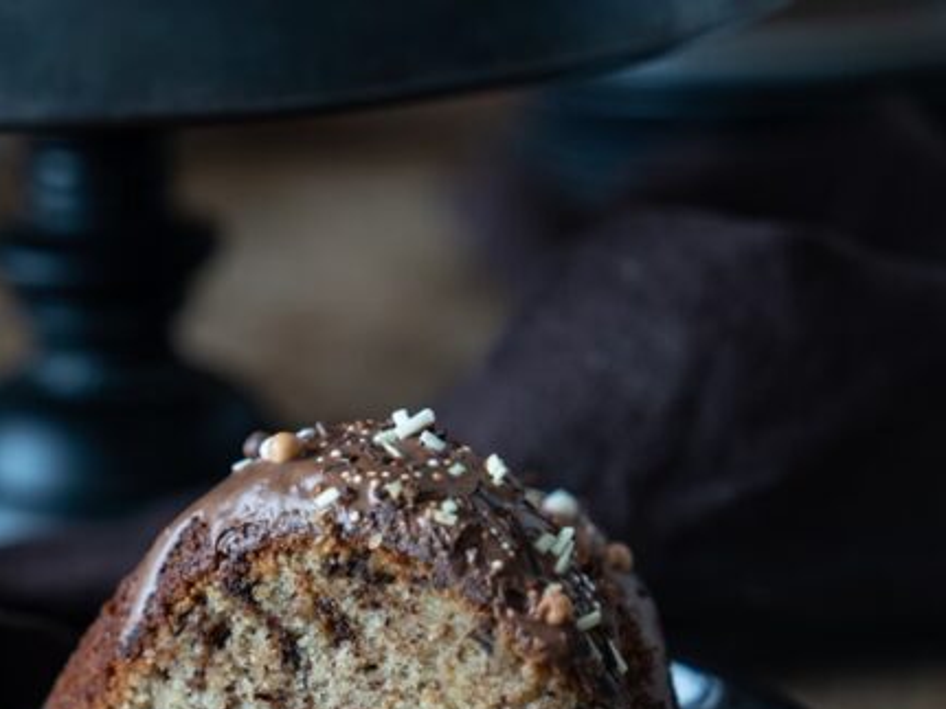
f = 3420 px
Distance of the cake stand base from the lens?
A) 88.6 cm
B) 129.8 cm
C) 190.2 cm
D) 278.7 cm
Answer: A)
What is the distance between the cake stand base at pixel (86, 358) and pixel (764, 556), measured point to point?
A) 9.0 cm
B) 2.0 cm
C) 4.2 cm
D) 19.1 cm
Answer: D)
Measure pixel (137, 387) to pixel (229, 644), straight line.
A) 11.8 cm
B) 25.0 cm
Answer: B)
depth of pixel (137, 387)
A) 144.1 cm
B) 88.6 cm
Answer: B)
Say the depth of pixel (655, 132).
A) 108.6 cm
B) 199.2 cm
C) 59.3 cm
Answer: A)
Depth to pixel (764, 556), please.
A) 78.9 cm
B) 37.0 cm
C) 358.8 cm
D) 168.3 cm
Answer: A)
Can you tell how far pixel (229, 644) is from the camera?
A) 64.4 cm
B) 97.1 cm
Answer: A)
